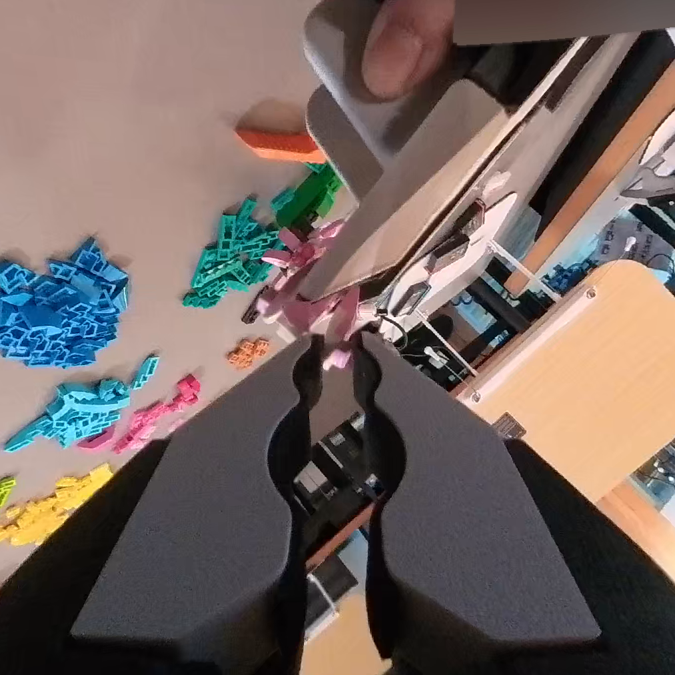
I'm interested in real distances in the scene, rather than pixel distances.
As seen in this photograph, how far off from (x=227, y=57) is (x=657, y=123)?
1.898 feet

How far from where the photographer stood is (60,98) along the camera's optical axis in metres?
0.208

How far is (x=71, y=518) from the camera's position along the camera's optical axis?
0.256 feet

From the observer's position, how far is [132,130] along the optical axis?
0.791 ft

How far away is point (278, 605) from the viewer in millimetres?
68

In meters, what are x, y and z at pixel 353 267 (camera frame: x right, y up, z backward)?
(0.004, 0.017, -0.141)

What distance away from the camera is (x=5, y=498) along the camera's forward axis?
37.8cm

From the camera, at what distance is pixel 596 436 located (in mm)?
700

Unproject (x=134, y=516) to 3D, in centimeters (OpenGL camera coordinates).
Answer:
(-3.1, -2.7, -7.9)

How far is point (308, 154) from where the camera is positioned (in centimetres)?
31.5

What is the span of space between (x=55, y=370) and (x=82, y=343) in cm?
3.3

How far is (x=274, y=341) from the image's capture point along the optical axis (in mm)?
533

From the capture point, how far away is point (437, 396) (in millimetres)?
107

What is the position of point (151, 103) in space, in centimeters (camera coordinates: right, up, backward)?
(-7.9, 9.7, -23.8)
